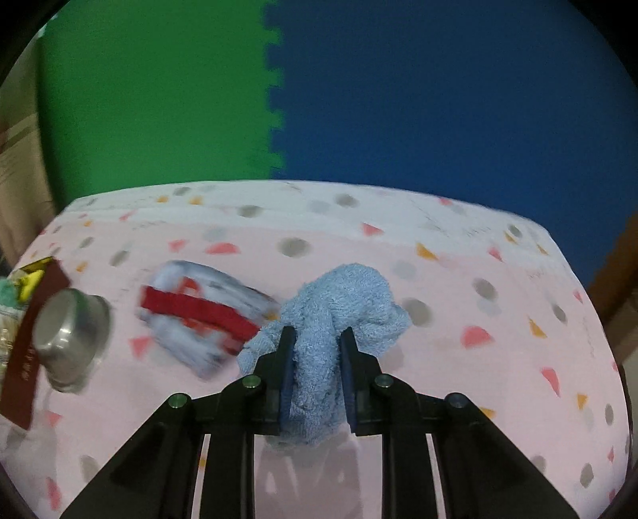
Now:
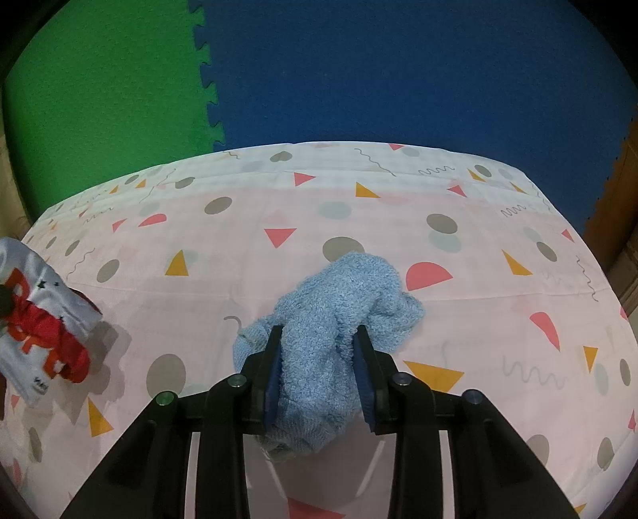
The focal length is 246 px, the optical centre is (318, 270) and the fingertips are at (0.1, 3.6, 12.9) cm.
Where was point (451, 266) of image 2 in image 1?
[489, 328]
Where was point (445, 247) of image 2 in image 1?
[487, 311]
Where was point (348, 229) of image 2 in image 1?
[415, 290]
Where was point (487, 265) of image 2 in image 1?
[515, 328]
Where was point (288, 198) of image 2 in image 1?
[361, 251]
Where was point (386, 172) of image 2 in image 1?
[440, 231]
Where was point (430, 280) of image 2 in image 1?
[475, 340]
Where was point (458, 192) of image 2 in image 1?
[496, 256]
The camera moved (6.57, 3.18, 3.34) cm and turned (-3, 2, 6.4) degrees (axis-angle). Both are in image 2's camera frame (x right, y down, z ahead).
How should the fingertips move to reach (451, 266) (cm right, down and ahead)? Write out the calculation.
Match in image 1: (489, 328)
Lens distortion: too large to triangulate
Depth ≈ 17.1 cm
Right of the camera ≈ 10.3 cm
Down from the camera ≈ -0.3 cm
From the fingertips = (right, down, depth) - fingertips = (10.3, -0.3, 17.1) - (0.1, 3.6, 12.9) = (10.2, -3.9, 4.2) cm
Would the fingertips close on that exact spot? no
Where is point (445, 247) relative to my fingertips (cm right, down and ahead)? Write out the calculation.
Match in image 1: (487, 311)
Lens distortion: too large to triangulate
Depth ≈ 18.6 cm
Right of the camera ≈ 10.7 cm
Down from the camera ≈ -1.9 cm
From the fingertips = (right, down, depth) - fingertips = (10.7, -1.9, 18.6) - (0.1, 3.6, 12.9) = (10.6, -5.5, 5.7) cm
Would the fingertips close on that exact spot? no
